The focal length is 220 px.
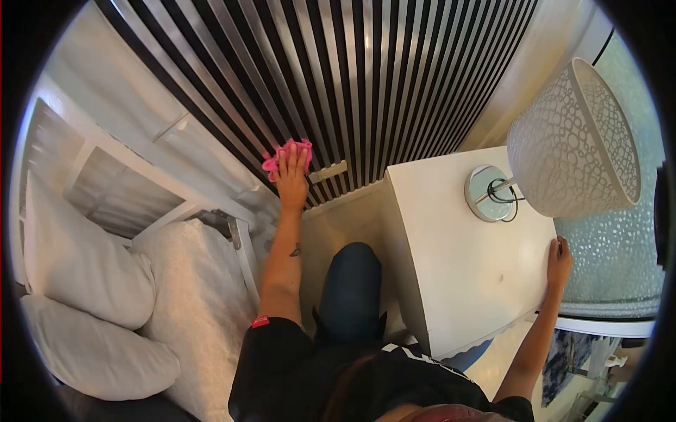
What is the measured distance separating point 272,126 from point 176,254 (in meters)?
0.302

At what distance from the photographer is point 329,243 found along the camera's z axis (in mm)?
887

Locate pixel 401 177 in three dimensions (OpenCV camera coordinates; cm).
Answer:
(11.4, -7.2, 38.7)

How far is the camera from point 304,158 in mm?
473

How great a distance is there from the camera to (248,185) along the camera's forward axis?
1.696 feet

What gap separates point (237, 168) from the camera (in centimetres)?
44.3

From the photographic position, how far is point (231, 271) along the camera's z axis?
0.381 meters

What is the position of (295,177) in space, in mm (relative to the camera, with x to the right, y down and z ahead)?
(-101, -89, 484)

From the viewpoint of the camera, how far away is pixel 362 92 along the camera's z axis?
716 mm

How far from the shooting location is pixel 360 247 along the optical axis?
0.656 m

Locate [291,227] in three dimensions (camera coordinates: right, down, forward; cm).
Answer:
(-10.8, 2.4, 47.3)

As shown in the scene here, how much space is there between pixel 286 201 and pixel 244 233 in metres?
0.133

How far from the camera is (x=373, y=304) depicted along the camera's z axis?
0.571 m

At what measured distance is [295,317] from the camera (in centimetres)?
30.1

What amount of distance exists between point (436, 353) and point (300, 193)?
1.476 feet

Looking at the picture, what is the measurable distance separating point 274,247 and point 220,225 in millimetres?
302
